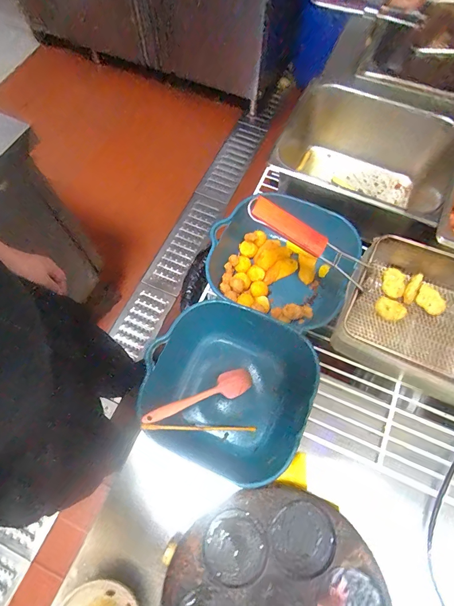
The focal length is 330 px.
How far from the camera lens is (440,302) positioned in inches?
23.56

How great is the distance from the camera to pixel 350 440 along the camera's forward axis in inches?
22.52

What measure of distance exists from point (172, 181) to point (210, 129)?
0.262 m

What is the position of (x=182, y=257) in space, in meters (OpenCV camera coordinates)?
(-0.217, -0.222, 1.621)

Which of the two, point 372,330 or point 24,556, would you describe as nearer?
point 372,330

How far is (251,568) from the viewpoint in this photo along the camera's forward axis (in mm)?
455

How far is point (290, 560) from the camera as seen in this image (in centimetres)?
45.9

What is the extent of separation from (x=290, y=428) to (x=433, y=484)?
0.246 metres

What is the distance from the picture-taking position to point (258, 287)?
0.686m

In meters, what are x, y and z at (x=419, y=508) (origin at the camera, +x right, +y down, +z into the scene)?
(0.304, 0.325, 0.526)

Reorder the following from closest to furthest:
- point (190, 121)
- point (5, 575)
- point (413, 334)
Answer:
point (413, 334), point (190, 121), point (5, 575)

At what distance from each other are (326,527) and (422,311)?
39.9cm

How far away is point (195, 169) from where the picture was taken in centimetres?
115.9

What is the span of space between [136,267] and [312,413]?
3.206 feet

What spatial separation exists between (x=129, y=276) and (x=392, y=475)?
3.687ft

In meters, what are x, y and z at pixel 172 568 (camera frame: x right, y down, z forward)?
(-0.073, 0.355, 0.444)

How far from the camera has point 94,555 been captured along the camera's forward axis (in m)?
0.531

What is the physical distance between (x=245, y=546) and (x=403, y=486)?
274 mm

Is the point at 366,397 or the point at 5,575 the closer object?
the point at 366,397

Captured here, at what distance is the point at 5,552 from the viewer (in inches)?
46.70

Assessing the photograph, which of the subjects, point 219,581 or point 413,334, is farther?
point 413,334

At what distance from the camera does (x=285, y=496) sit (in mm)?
492

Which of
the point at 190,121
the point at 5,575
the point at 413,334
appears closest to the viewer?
the point at 413,334
